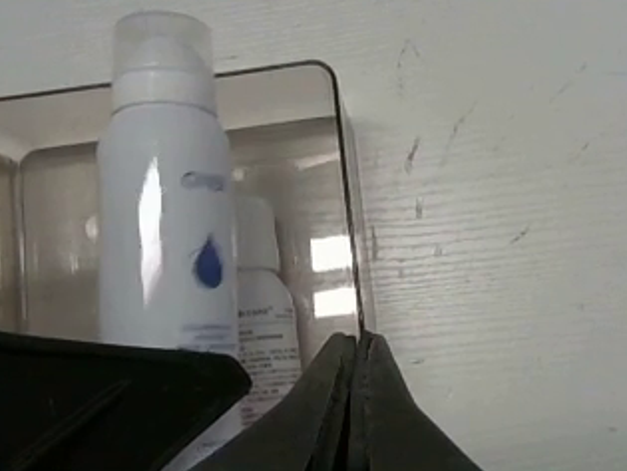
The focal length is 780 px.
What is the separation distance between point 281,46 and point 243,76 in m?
0.07

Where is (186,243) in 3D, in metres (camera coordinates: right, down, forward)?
(-0.036, 0.002, 0.228)

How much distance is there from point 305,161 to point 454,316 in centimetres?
9.6

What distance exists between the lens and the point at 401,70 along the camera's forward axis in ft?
1.17

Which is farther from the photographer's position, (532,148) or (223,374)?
(532,148)

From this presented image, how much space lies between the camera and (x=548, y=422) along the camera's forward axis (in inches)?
12.46

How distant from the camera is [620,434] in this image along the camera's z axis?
311mm

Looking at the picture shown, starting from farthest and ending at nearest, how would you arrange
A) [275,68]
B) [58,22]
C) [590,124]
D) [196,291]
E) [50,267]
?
1. [58,22]
2. [50,267]
3. [590,124]
4. [275,68]
5. [196,291]

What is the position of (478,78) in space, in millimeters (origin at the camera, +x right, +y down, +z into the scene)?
(75, -71, 349)

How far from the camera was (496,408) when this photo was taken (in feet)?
1.05

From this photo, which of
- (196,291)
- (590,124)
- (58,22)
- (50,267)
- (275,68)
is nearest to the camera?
(196,291)

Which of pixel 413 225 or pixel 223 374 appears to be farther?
pixel 413 225

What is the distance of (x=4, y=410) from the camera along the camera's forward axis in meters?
0.20

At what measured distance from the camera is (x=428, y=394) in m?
0.33

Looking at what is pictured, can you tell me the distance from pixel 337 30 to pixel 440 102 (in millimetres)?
59

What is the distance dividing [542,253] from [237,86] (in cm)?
14.5

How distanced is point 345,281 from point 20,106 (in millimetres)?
148

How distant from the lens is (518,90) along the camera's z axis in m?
0.34

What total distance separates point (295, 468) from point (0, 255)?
12.07 inches

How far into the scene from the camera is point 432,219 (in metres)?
0.34

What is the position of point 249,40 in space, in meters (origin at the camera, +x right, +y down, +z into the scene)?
(-0.029, -0.090, 0.369)

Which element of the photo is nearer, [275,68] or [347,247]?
[275,68]

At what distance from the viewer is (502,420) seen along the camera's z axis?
1.049ft
